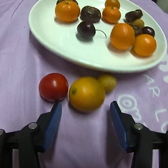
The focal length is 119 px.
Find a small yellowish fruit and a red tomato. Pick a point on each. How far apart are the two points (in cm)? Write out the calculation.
Small yellowish fruit: pixel (107, 82), depth ≈ 12.8 cm
Red tomato: pixel (53, 86), depth ≈ 11.1 cm
Difference across the image ≈ 5.5 cm
Depth difference = 12.8 − 11.1 = 1.7 cm
Straight-line distance = √(difference across the image² + depth difference²) = √(5.5² + 1.7²) = 5.8 cm
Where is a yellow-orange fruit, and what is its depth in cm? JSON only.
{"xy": [86, 94], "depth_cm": 10.6}
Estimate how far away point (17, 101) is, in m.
0.117
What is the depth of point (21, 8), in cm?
22.4
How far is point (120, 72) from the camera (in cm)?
12.5
